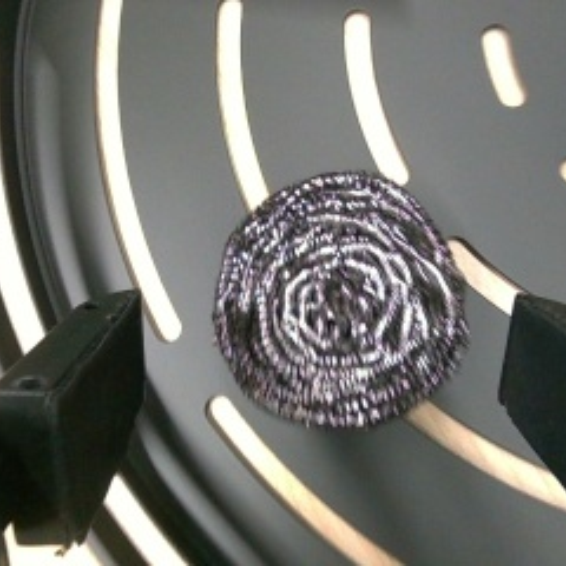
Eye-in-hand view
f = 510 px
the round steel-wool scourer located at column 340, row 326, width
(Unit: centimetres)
approx. 5.4 cm
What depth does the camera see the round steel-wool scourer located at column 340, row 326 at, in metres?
approx. 0.108 m
